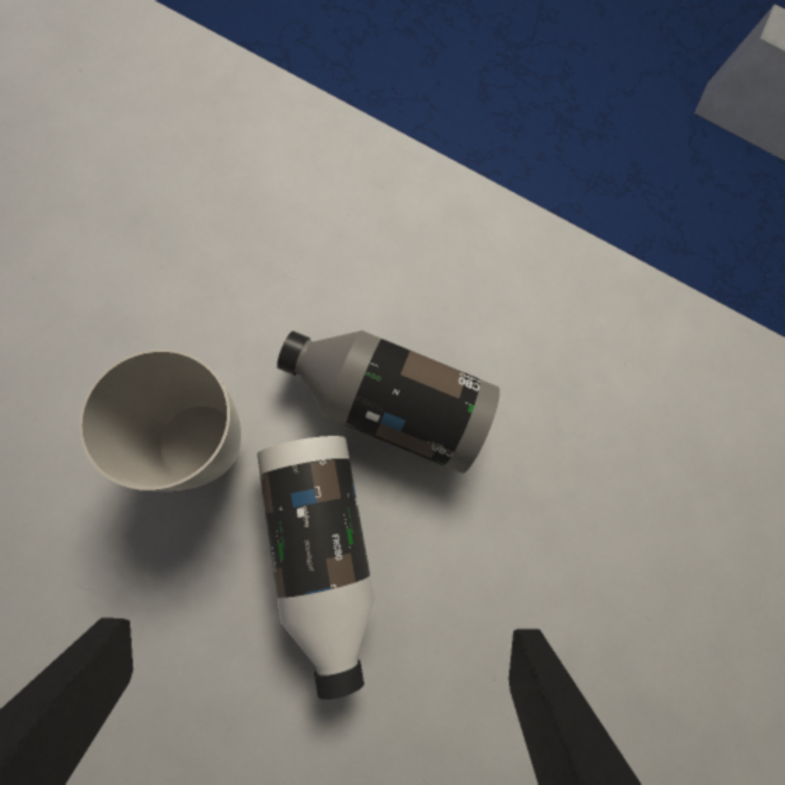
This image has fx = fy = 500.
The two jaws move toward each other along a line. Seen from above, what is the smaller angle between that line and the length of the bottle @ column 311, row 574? 77°
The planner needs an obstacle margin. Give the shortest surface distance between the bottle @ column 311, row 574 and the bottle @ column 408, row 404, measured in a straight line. 1 cm
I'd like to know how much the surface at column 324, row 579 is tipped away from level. 3°
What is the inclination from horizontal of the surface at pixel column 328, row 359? 36°
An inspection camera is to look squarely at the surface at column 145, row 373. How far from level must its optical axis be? 3°
